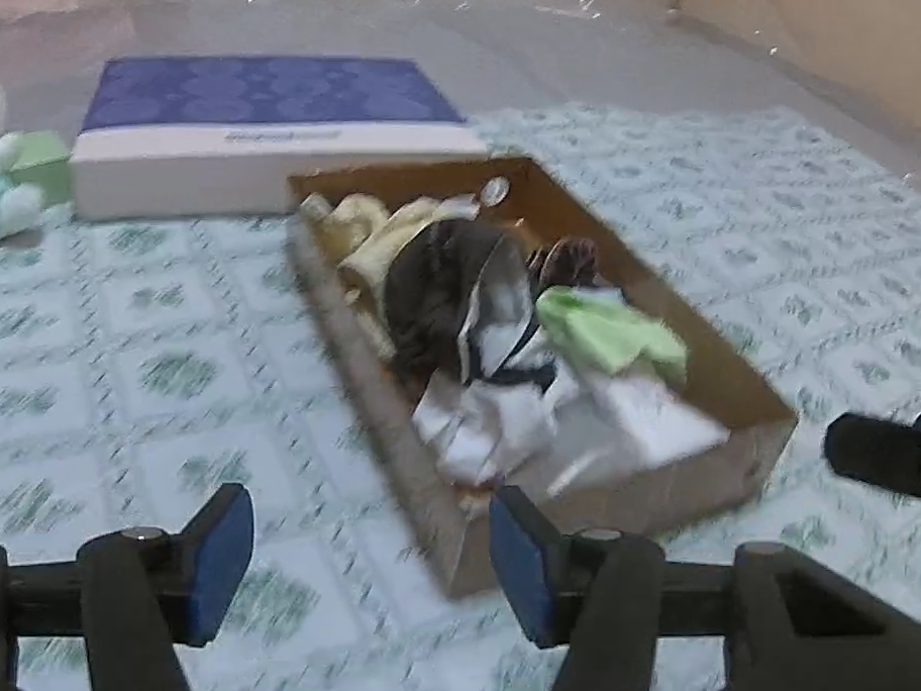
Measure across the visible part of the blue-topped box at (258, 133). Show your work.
Real size ≈ 35.1 cm
Endpoints: (77, 139), (469, 127)
Size in pixels = √((469 - 77)² + (139 - 127)²) = 392 px
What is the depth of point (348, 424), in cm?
44.3
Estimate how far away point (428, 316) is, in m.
0.45
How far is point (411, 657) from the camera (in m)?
0.32
